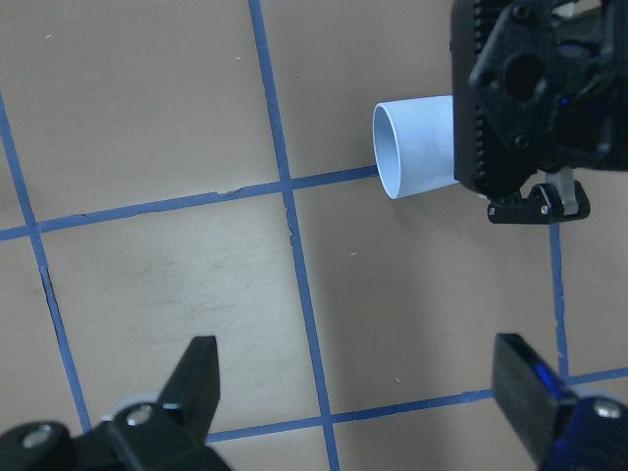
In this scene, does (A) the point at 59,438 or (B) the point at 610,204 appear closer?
(A) the point at 59,438

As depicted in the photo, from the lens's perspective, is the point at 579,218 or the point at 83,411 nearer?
the point at 579,218

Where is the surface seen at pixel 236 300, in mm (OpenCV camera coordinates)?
(-81, 64, 437)

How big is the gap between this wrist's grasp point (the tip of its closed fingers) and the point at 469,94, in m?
0.107

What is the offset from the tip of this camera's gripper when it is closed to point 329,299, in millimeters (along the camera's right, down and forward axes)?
(-5, 24, 279)

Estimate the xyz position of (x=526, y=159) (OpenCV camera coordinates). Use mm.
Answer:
(81, -29, 181)

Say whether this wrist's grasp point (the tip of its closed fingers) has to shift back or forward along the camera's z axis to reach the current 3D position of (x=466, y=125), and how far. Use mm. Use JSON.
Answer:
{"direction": "forward", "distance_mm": 23}

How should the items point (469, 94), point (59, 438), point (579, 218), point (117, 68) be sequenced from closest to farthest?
point (59, 438) → point (469, 94) → point (579, 218) → point (117, 68)

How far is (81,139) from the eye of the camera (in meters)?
0.410

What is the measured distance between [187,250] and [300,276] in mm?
108

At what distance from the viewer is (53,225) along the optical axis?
1.387 ft

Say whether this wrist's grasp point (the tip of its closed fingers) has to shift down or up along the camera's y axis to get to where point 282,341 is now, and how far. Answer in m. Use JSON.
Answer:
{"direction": "down", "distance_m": 0.066}

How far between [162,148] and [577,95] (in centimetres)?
33.8

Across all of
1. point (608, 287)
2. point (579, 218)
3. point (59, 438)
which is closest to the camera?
point (59, 438)

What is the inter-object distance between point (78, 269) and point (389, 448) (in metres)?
0.352

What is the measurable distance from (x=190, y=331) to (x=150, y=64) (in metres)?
0.246

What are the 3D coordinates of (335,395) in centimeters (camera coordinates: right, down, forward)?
(1.3, 16.1, 45.6)

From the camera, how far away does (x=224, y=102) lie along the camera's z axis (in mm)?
405

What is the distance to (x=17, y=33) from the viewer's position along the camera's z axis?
0.393 meters

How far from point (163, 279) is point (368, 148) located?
0.226 m

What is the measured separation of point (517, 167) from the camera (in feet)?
0.597

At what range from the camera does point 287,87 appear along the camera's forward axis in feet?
1.324

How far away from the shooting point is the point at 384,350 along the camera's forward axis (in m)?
0.448

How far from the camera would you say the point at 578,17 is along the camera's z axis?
20.4cm

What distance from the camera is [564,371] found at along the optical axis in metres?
0.453

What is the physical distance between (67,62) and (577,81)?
0.400m
